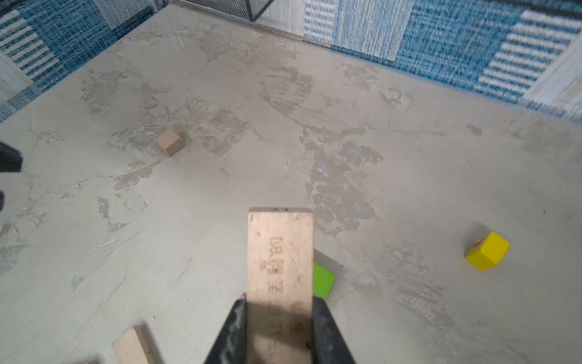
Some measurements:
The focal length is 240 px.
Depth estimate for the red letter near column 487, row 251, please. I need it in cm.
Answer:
It's about 27.0 cm away.
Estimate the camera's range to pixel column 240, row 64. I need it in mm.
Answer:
Roughly 482 mm from the viewpoint.
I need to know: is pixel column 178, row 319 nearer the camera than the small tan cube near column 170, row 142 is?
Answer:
yep
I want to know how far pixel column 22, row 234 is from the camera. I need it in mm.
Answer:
The camera is 323 mm from pixel column 22, row 234.
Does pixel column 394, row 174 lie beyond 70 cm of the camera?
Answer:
nope
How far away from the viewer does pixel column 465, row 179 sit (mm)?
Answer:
Roughly 344 mm.
